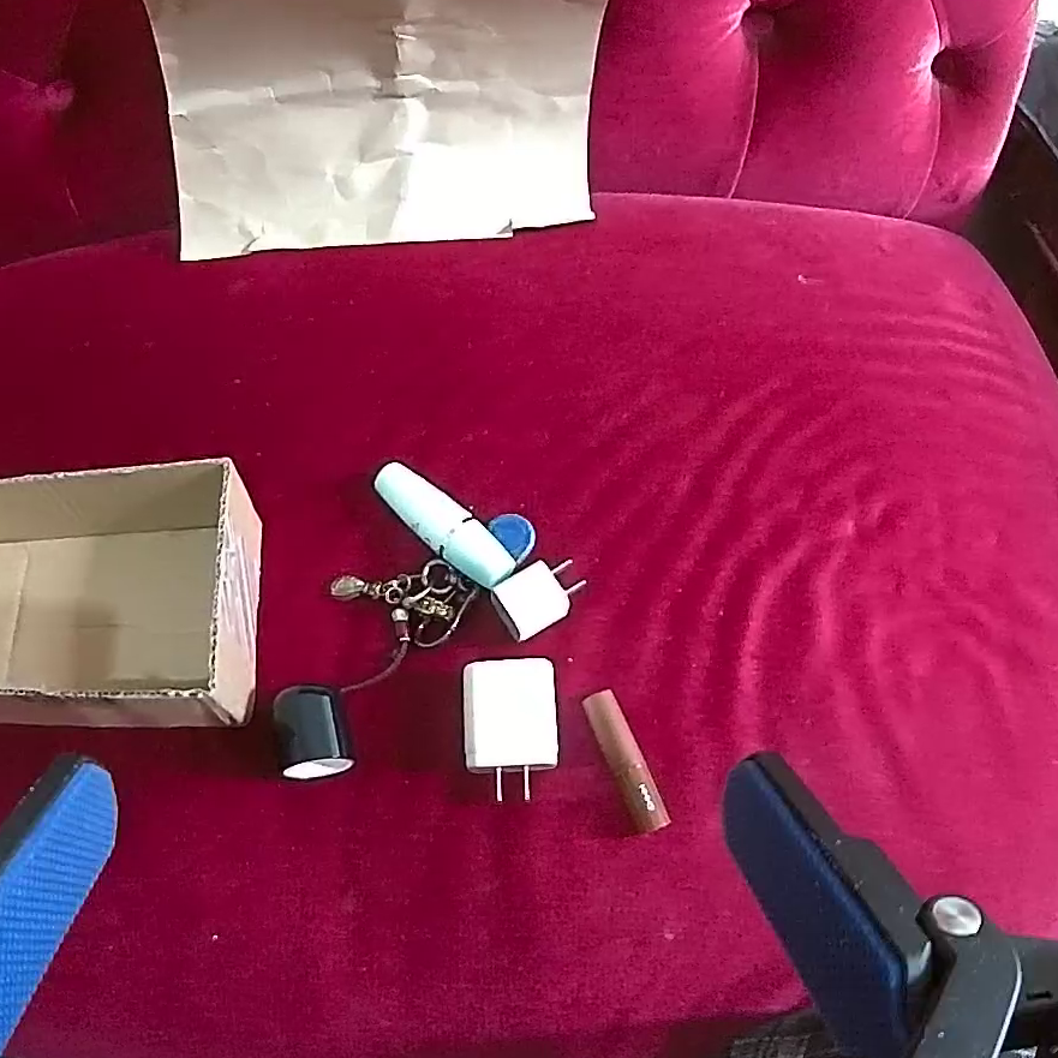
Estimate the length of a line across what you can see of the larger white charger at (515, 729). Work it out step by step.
Physical size ~ 4.2 cm
Edge pixels: (463, 731), (556, 728)
Apparent size = sqrt((556 - 463)**2 + (731 - 728)**2) = 93 px
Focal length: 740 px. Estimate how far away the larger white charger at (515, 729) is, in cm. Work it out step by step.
Distance = focal length * physical size / apparent size = 740 * 4.2 / 93 = 33.4 cm
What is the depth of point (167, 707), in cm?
30.8
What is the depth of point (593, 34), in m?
0.410
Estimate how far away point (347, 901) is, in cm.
31.5
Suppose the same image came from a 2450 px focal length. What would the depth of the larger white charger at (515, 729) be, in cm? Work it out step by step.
Distance = focal length * physical size / apparent size = 2450 * 4.2 / 93 = 110.6 cm
